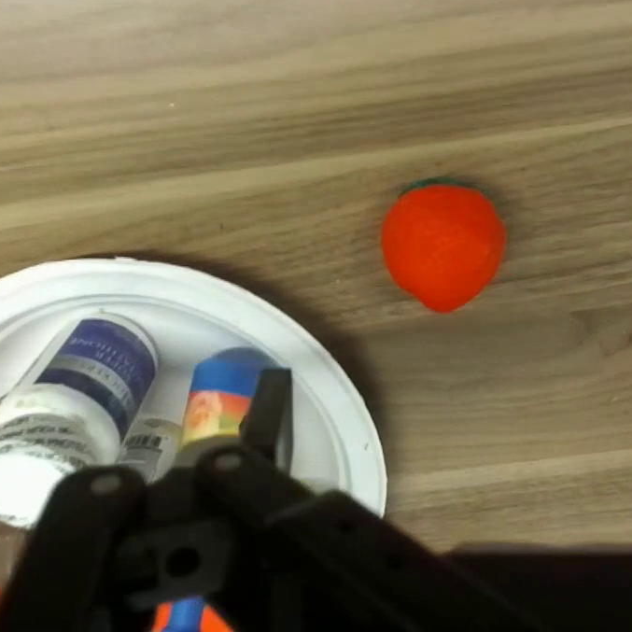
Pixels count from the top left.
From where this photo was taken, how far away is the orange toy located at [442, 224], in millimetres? 236
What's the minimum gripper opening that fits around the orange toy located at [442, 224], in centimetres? 4.4
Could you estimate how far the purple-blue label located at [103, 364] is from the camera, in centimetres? 26.4
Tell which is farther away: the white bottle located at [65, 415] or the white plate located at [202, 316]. white plate
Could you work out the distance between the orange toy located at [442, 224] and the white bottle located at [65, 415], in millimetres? 146
